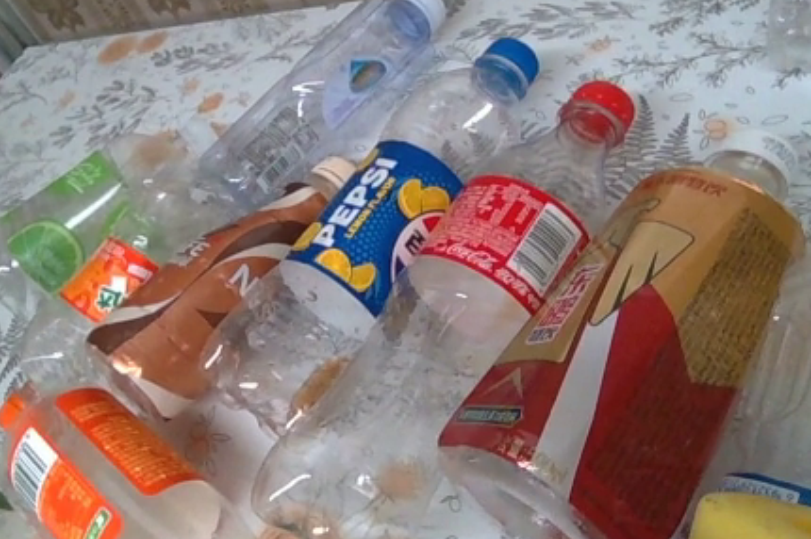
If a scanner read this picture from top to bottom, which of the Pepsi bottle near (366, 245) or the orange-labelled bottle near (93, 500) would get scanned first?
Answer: The Pepsi bottle.
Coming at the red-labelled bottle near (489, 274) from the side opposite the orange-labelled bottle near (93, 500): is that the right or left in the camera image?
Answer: Right.
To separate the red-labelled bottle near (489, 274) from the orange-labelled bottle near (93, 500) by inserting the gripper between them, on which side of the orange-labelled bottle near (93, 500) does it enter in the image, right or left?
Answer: Right.
